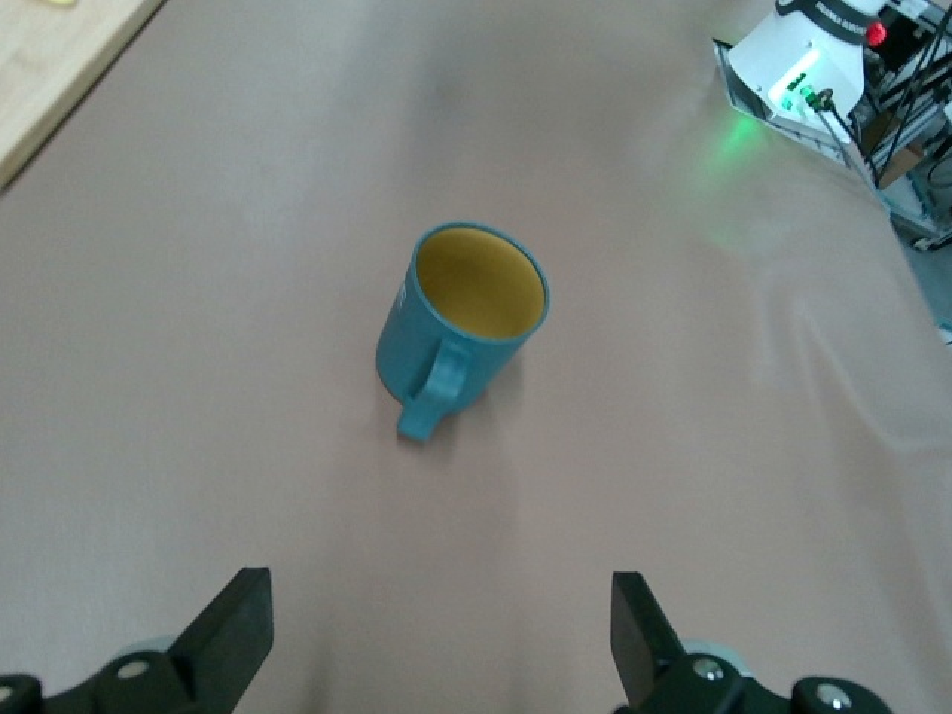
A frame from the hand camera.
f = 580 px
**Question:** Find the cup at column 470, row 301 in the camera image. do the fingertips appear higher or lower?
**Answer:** Lower

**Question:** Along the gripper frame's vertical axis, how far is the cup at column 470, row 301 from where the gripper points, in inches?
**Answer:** 3.3 inches up

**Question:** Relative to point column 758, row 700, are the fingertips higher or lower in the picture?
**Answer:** Higher

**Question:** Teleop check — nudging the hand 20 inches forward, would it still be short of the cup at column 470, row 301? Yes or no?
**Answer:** No

